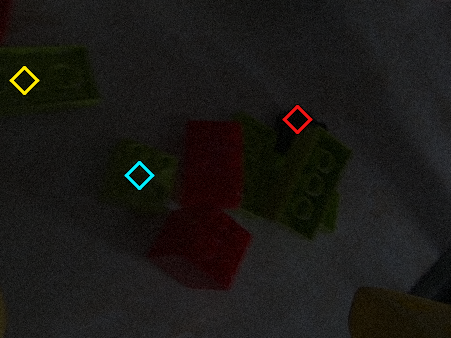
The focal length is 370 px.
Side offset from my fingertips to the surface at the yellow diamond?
Seen from the wrist camera, the surface at the yellow diamond is offset from the fingertips by 7.4cm to the left.
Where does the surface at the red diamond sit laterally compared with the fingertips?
Seen from the wrist camera, the surface at the red diamond is offset from the fingertips by 8.2cm to the right.
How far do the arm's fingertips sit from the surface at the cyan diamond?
The distance from the fingertips to the surface at the cyan diamond is 9.6cm.
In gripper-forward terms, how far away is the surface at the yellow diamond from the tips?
The forward offset of the surface at the yellow diamond from the gripper's fingertips along the approach axis is 10.6cm.
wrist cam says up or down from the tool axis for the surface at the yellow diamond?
Pointing the TCP at the surface at the yellow diamond means moving it in the image up.
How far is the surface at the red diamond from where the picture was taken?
The camera is separated from the surface at the red diamond by 25.0cm.
